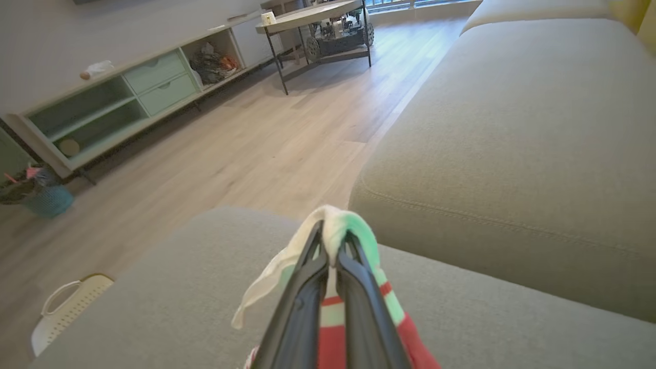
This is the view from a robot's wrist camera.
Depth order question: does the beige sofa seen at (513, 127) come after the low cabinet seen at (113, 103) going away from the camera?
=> no
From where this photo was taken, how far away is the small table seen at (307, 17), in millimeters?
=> 1562 millimeters
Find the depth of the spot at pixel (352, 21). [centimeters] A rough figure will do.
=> 255 centimeters
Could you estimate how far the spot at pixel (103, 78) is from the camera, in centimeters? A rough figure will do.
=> 143 centimeters
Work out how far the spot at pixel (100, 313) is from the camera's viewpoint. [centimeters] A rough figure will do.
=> 32 centimeters
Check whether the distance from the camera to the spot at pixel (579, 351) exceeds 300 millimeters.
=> no
